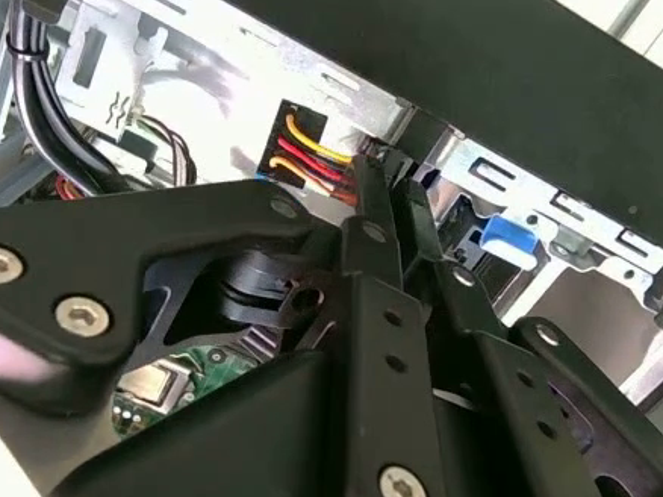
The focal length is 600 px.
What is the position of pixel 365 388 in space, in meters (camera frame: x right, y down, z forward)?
(0.004, 0.018, 0.076)

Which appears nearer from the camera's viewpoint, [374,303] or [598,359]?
[374,303]

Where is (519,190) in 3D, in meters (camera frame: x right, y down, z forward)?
(0.049, -0.015, 0.155)

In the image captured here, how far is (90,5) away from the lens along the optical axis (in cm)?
24.4

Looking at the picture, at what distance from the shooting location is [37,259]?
0.07 metres

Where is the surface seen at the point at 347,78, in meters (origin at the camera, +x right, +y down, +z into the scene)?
(0.004, -0.041, 0.143)

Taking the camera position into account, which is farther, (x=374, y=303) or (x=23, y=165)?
(x=23, y=165)

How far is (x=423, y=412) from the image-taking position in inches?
3.03

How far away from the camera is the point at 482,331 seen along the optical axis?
0.364ft

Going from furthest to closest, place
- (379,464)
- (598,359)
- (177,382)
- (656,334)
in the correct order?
(177,382), (598,359), (656,334), (379,464)

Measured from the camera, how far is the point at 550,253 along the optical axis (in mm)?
177

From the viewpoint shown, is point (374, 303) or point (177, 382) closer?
point (374, 303)

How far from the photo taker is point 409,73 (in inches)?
5.46

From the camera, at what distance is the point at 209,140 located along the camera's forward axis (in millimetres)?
334

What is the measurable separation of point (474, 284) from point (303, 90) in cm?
6.2

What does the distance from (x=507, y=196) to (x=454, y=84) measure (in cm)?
3.5

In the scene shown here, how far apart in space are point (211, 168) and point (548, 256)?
0.22 m

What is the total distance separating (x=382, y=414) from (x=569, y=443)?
1.21 inches

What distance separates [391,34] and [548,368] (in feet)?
0.26

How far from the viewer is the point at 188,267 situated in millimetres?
96

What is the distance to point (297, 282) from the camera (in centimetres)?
11.3

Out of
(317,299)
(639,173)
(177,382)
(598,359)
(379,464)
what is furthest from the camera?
(177,382)

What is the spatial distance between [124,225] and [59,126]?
0.450 ft
